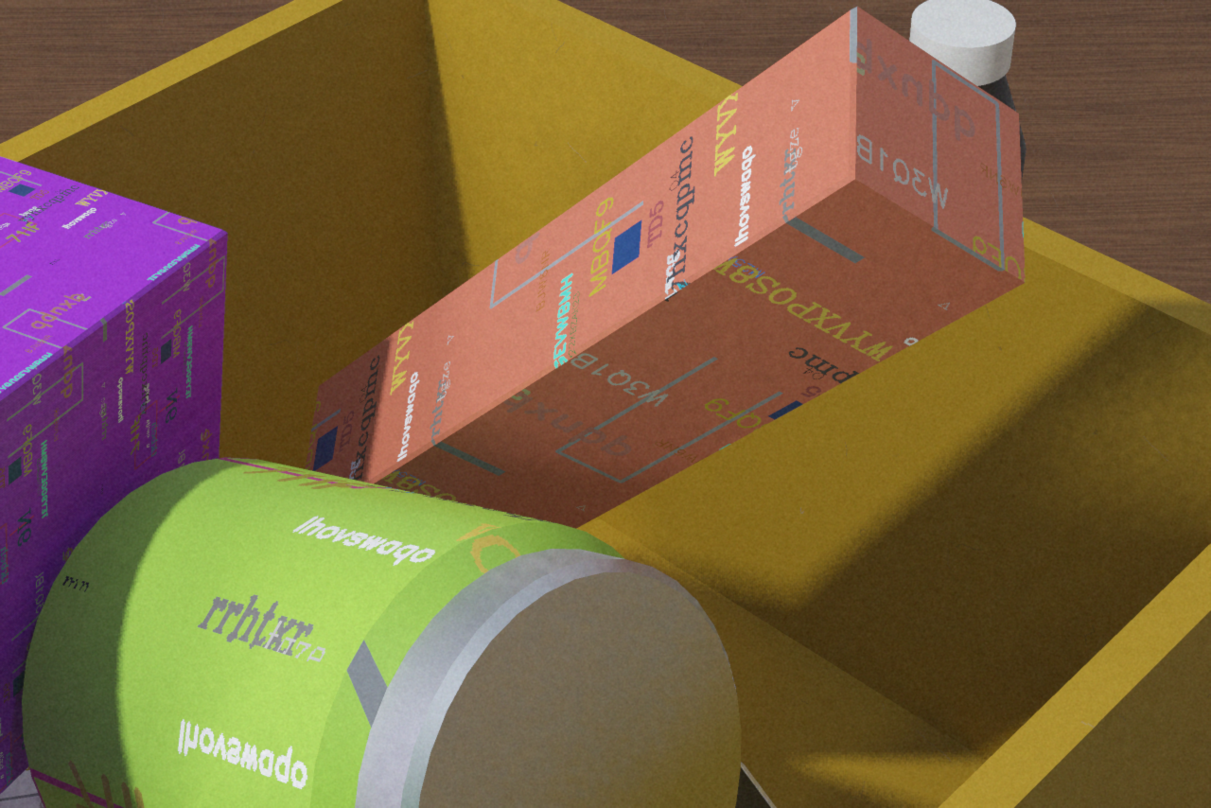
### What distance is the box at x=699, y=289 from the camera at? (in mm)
407 millimetres

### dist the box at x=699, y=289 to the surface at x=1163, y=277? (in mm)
1865 millimetres

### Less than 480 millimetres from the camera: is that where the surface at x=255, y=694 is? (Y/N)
Y

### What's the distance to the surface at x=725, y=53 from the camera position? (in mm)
2520 millimetres

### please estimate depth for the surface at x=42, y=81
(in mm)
2476 millimetres

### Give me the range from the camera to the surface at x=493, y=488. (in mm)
474 millimetres

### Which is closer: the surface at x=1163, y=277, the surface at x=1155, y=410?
The surface at x=1155, y=410

